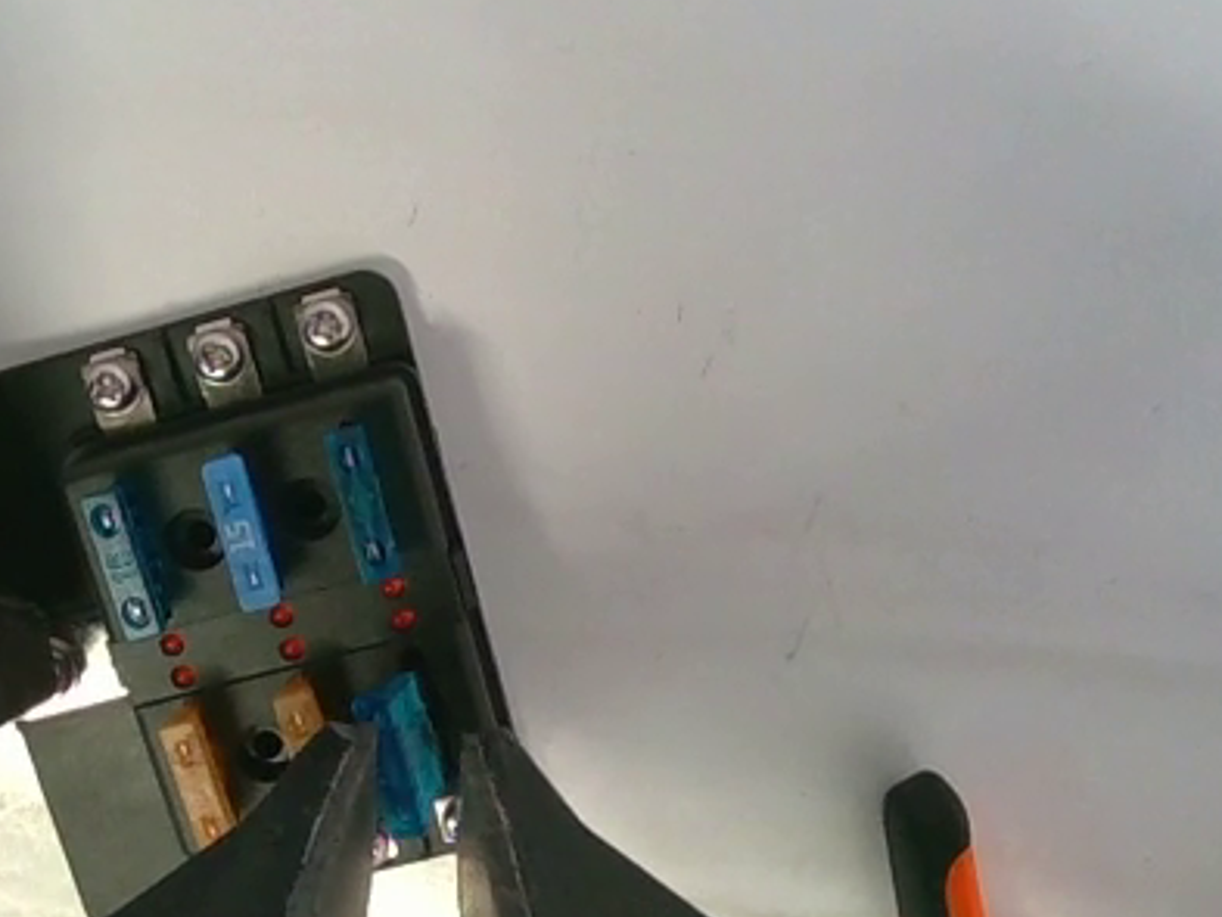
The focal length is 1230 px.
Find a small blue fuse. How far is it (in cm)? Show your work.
Position in the image: (129, 573)
Endpoints: (105, 493), (146, 636)
Size in the image = √((146 - 105)² + (636 - 493)²) = 149 px
Physical size ≈ 2.0 cm
Distance = focal length · physical size / size in the image = 1230 · 2.0 / 149 = 16.5 cm
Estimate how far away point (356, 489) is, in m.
0.160
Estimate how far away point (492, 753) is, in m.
0.129
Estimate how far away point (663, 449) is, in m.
0.175
